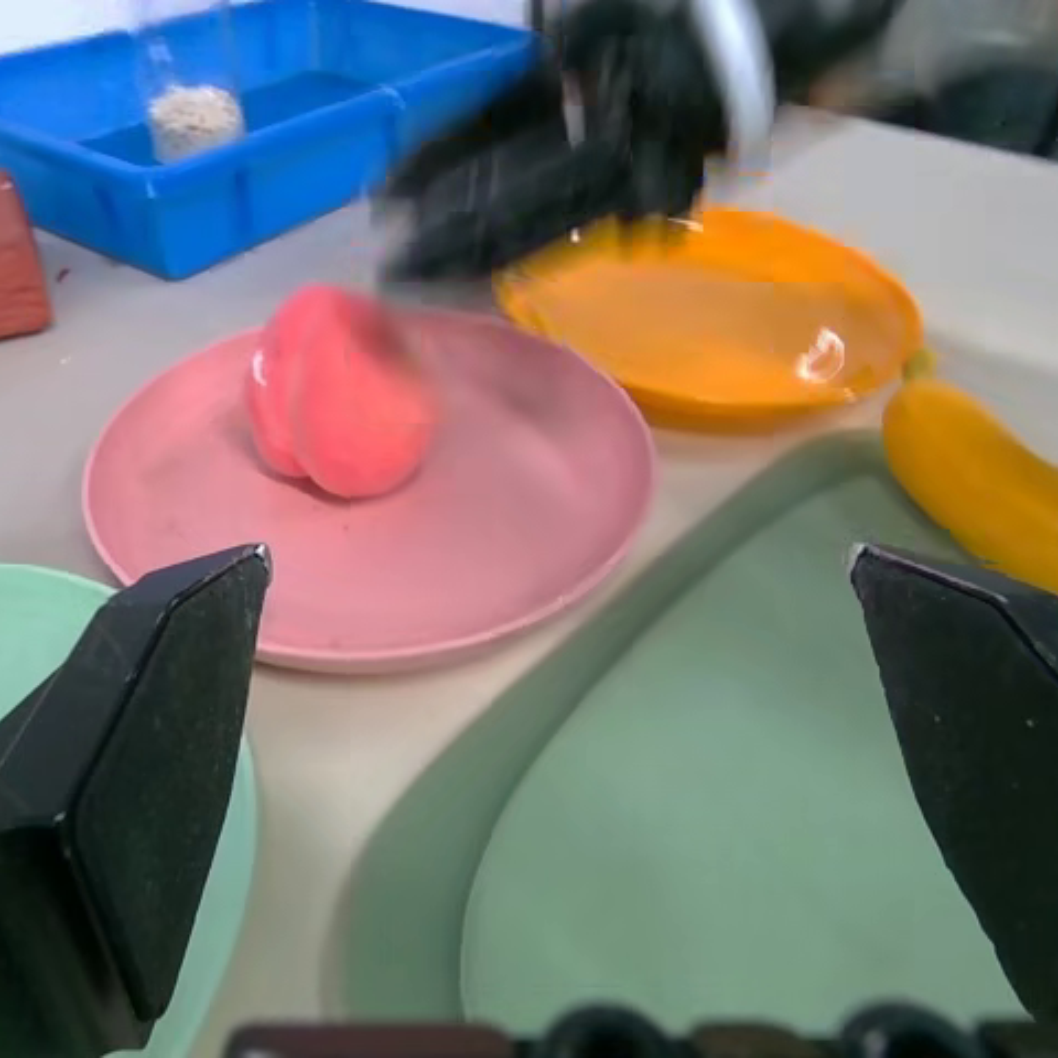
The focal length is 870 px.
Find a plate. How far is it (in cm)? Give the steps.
Pixel: (411, 578)
Edge pixels: (89, 527), (652, 462)
Span in pixels = sqrt((652 - 89)**2 + (527 - 462)**2) = 567 px
True span ~ 18.7 cm
Distance from the camera = focal length * true span / span in pixels = 870 * 18.7 / 567 = 28.7 cm
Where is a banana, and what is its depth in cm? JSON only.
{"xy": [1028, 516], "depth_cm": 27.5}
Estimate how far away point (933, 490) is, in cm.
29.8
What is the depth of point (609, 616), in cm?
27.1
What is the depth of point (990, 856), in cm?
7.7
